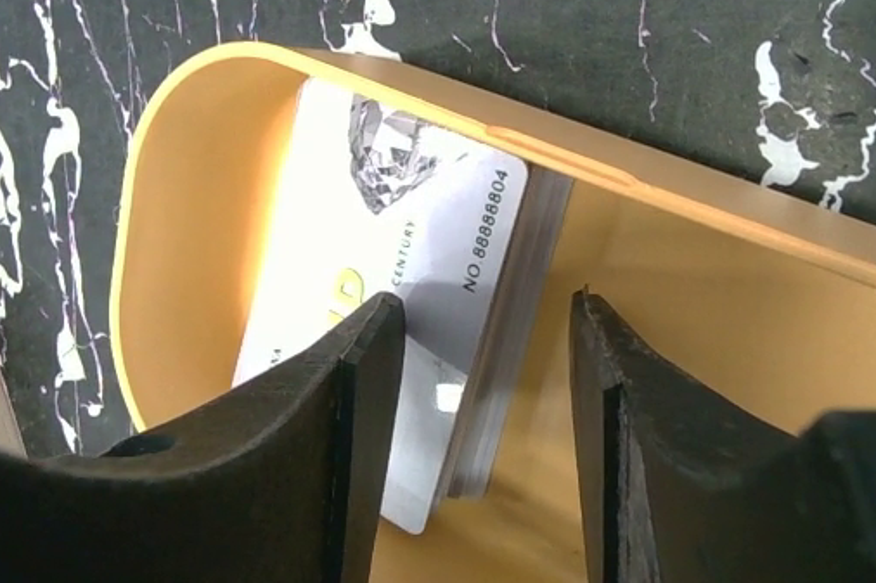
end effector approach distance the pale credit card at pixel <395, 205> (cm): 1.6
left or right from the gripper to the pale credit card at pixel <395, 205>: left
